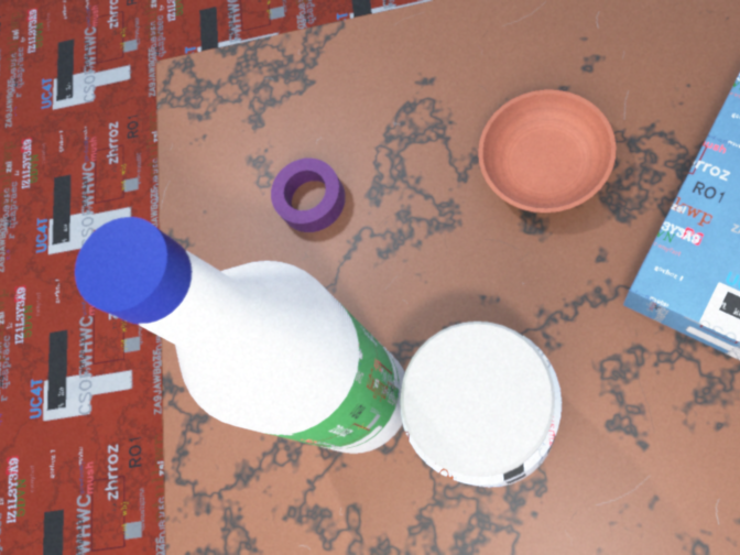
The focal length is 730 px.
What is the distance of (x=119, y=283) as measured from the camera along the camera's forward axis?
222mm

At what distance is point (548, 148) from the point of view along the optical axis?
1.714ft

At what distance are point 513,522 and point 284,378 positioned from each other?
231 mm

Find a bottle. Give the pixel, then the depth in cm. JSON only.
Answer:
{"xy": [249, 338], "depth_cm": 28.2}

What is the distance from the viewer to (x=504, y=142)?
52.8cm

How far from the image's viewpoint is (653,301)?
1.453 ft

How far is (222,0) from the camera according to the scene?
1447 mm

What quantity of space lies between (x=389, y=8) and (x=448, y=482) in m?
1.088

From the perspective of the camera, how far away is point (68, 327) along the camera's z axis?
4.293 ft

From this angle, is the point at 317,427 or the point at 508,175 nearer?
the point at 317,427

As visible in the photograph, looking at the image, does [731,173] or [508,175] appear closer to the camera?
[731,173]

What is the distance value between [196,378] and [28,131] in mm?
1338

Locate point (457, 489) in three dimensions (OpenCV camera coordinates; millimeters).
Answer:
(57, 138, 472)

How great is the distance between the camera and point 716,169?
0.457 m

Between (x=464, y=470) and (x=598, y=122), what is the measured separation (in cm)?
27.1

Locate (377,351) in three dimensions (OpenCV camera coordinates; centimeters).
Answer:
(0.4, 4.1, 40.6)

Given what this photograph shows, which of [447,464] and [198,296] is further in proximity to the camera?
[447,464]

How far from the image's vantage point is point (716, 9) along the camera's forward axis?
1.738ft

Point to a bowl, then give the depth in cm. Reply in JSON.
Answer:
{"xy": [546, 151], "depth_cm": 52.2}
